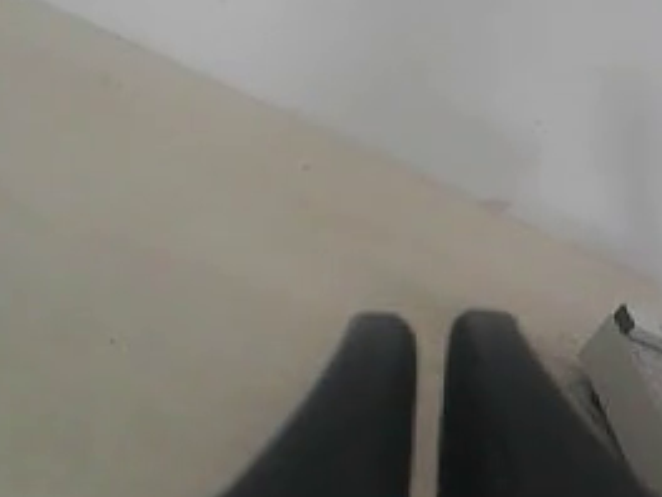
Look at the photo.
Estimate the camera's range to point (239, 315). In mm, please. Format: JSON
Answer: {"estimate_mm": 544}
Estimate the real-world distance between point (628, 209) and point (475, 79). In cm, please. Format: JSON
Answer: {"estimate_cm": 15.0}
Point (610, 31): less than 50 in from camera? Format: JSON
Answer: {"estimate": true}
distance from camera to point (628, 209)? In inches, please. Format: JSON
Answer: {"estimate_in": 31.4}
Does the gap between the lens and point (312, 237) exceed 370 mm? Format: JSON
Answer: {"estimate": true}
